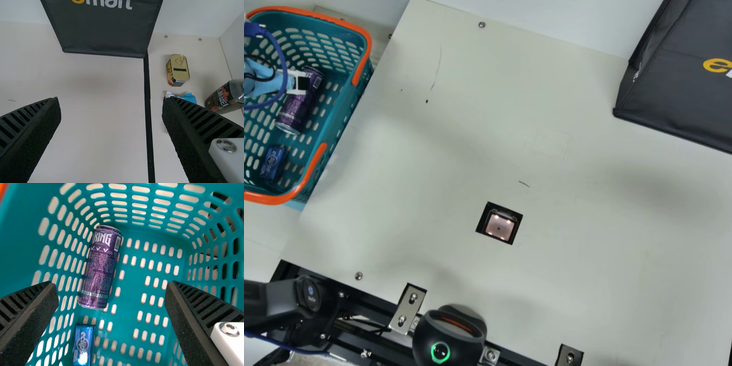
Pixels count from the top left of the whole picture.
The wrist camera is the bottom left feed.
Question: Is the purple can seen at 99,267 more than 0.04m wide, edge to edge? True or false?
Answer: true

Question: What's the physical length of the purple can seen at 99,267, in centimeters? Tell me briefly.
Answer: The estimated length of the purple can seen at 99,267 is 15.3cm.

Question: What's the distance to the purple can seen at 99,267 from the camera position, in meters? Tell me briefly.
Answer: The purple can seen at 99,267 sits 0.269m from the camera.

